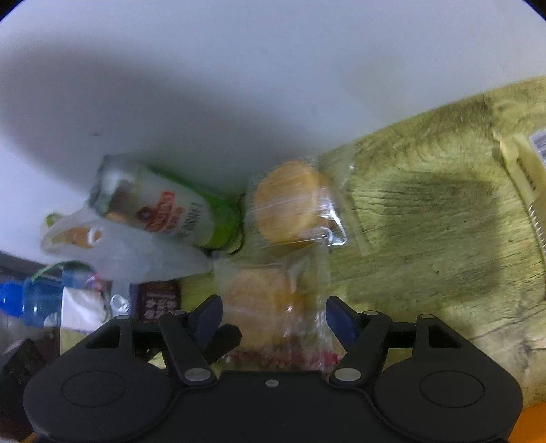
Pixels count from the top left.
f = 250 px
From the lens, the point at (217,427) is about 40 millimeters away.
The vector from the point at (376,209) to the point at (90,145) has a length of 265 millimeters.
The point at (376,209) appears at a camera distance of 190 millimeters.
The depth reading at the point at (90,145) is 186 millimeters.
